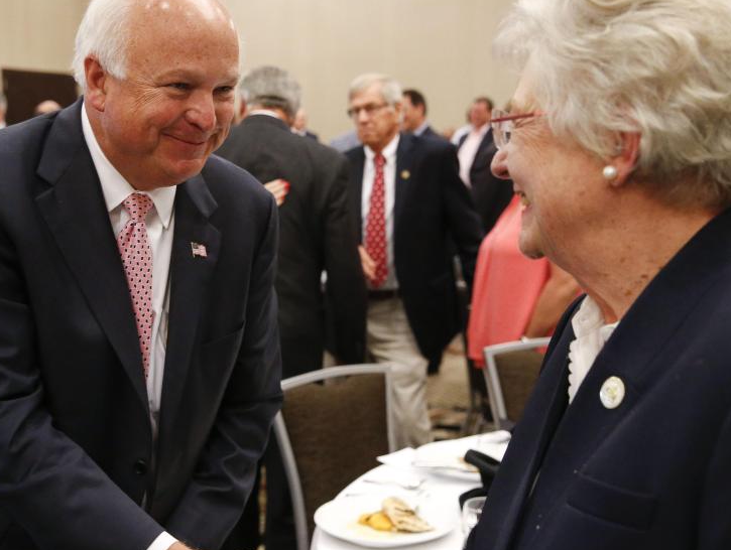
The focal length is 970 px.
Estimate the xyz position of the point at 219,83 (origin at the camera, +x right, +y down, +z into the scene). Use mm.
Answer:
(-255, -335, 1693)

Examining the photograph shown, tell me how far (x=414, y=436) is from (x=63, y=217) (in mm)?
3201

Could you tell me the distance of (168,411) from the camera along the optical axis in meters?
1.79

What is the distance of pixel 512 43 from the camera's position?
119 cm

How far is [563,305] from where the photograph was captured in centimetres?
378

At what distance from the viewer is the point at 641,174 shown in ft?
3.51

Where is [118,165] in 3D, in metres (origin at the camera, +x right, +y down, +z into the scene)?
(-0.45, -0.20, 1.75)

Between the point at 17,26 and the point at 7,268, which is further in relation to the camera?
the point at 17,26

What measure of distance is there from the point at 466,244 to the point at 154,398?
3.19m

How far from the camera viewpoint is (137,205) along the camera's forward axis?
1.79m

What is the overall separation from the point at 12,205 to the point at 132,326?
29 centimetres

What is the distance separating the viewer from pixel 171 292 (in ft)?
5.90

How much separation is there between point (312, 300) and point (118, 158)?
225cm

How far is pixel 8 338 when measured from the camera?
5.29 feet

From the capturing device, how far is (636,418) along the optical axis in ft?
3.29

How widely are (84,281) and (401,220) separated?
3158 mm

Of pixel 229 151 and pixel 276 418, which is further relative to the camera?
pixel 229 151

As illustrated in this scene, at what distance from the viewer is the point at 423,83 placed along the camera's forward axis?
12344 mm

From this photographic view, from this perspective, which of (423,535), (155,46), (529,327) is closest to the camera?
(155,46)

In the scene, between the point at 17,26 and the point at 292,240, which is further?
the point at 17,26

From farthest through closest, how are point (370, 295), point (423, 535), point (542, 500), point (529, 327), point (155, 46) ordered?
point (370, 295) → point (529, 327) → point (423, 535) → point (155, 46) → point (542, 500)

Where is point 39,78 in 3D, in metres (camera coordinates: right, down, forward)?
(-4.22, -2.55, 12.57)

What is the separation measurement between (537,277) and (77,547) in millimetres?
2582
